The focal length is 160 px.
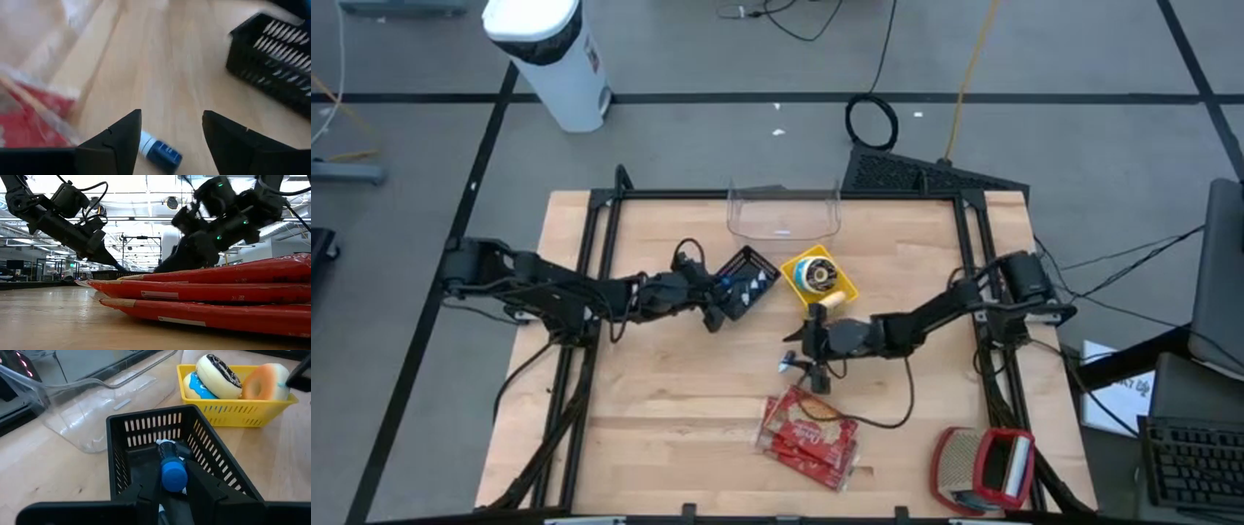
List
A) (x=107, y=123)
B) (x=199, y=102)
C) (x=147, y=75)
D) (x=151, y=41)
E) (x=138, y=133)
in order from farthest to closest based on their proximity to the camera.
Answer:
(x=151, y=41), (x=147, y=75), (x=199, y=102), (x=107, y=123), (x=138, y=133)

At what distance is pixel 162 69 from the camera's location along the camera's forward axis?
205 millimetres

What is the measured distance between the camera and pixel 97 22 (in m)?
0.27

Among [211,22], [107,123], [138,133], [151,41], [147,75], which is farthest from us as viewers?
[211,22]

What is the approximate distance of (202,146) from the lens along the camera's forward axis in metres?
0.14

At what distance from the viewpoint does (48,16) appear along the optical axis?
0.27m

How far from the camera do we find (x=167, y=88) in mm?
184

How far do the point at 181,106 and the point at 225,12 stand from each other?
0.930 feet

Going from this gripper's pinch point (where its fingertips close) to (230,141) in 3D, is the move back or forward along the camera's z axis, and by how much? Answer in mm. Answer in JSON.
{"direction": "back", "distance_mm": 37}

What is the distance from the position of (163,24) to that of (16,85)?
0.748 feet

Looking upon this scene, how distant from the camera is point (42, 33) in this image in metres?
0.23

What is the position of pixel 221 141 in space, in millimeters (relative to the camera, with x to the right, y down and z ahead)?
(33, 27, 80)

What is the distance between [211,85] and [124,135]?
0.15m

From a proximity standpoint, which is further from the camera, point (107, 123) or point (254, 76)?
point (254, 76)

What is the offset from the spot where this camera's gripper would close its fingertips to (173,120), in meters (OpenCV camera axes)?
(0.007, 0.013, 0.048)

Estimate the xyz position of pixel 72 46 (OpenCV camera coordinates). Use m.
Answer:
(-0.117, -0.059, 0.219)

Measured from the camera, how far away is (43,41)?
221 millimetres

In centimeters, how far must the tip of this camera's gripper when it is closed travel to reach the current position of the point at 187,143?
5.0

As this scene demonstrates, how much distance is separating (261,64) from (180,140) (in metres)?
0.12

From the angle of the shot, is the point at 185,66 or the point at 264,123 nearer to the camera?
the point at 264,123

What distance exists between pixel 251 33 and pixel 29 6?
0.37 meters

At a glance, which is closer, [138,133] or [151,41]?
[138,133]

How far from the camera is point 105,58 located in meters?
0.21

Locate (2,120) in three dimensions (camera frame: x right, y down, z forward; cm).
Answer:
(-10.9, 2.3, 11.1)

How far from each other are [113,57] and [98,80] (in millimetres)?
46

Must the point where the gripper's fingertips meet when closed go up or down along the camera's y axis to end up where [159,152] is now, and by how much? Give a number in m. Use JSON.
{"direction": "down", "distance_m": 0.030}

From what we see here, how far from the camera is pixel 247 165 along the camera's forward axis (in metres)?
0.06
